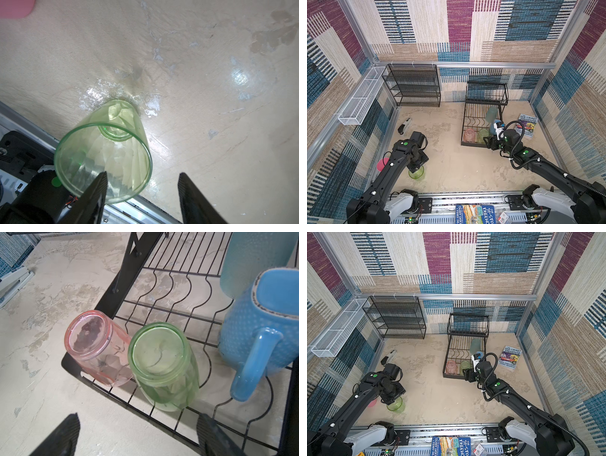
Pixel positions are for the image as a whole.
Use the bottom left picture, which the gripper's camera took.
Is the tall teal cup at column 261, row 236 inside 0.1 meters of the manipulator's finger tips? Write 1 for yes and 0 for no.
0
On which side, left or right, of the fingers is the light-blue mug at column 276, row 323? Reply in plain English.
Relative to the end effector, the light-blue mug at column 276, row 323 falls on the right.
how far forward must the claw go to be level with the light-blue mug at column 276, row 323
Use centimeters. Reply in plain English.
Projected onto the approach axis, the distance from the fingertips to the light-blue mug at column 276, row 323 comes to 5.8 centimeters.
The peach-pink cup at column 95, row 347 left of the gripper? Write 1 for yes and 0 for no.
1
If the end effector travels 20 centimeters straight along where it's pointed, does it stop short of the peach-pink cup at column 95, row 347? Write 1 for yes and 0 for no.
0
